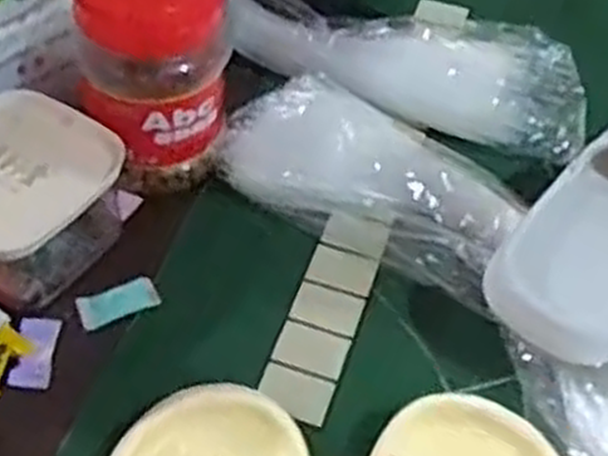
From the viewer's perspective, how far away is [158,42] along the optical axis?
0.534 metres

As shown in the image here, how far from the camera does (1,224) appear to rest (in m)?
0.494

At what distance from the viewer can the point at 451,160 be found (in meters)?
0.597

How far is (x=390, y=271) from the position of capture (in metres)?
0.573

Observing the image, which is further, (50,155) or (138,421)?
(50,155)

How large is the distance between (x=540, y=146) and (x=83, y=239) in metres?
0.308

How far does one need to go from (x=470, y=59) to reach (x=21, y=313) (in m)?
0.352

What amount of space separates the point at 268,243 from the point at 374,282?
2.67 inches

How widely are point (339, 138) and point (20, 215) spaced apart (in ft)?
0.672

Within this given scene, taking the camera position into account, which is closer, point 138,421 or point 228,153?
point 138,421

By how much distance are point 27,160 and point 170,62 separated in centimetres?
10.3

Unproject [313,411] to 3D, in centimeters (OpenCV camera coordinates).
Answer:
(0.5, 9.8, 51.1)

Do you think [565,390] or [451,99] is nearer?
[565,390]

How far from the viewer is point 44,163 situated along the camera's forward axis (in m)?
0.526

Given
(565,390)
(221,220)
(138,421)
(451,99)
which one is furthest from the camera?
(451,99)

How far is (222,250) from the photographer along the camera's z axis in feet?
1.879

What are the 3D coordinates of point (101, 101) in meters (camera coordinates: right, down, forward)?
(-0.122, -0.077, 0.566)

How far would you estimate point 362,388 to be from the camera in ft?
1.714

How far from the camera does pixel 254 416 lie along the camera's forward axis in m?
0.470

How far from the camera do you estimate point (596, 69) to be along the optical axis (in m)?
0.744

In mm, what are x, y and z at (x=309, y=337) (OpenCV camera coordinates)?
(3, 62, 543)

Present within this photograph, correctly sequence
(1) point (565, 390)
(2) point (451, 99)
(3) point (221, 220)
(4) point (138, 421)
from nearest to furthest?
(4) point (138, 421) < (1) point (565, 390) < (3) point (221, 220) < (2) point (451, 99)

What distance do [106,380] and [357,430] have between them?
13.6 centimetres
